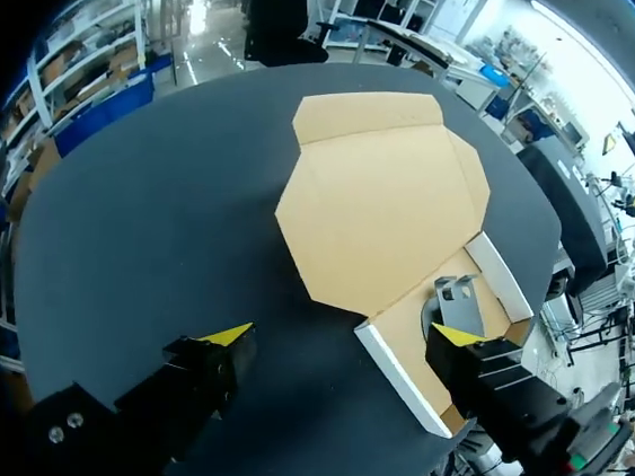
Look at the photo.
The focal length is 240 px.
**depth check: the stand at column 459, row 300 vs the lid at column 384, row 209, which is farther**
The stand.

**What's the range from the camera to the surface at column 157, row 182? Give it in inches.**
9.8in.

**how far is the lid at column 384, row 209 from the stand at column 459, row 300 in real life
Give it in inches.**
5.7in.

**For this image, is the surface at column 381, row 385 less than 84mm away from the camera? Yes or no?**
No.

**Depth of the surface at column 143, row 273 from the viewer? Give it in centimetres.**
19.7cm.

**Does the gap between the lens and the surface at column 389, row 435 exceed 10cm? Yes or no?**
Yes.

